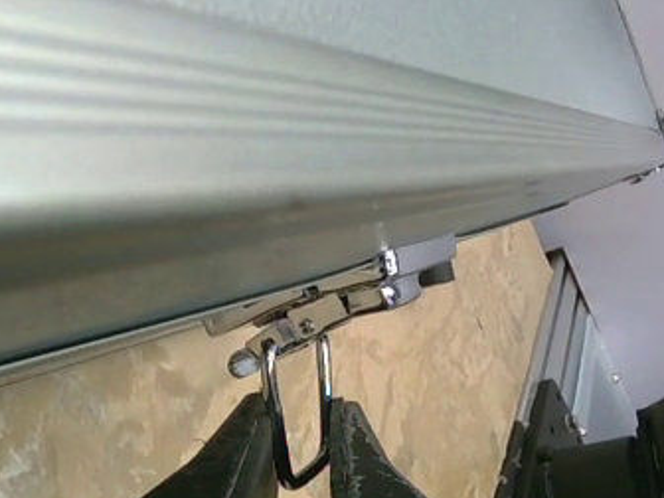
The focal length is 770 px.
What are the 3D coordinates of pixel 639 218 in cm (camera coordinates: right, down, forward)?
(27.8, -2.7, 69.3)

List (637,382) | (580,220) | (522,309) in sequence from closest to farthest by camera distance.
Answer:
(522,309) → (580,220) → (637,382)

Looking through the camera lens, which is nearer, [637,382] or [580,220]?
[580,220]

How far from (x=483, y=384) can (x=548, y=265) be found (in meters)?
0.25

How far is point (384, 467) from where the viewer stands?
10.6cm

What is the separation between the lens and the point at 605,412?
0.69 m

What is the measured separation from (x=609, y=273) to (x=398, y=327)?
1.292ft

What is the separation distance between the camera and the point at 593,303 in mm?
740

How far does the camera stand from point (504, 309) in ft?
1.83

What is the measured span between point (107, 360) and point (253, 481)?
14.0cm

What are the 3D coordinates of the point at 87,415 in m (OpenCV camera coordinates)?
(-0.070, 0.048, 0.219)

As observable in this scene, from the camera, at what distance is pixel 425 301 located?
17.44 inches

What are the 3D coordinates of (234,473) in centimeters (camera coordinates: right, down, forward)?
(-1.3, 3.0, 10.2)

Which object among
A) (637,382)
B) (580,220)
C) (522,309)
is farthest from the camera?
(637,382)

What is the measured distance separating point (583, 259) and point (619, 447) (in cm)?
30.0

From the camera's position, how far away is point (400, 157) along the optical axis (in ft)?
0.28

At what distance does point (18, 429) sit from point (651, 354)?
0.67 meters

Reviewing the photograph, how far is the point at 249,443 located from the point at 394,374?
0.903ft

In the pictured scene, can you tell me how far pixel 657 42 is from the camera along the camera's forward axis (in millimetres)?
630

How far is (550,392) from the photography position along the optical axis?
550 mm

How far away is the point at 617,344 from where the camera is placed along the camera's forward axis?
0.75 meters

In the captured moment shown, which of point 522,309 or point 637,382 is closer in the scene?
point 522,309
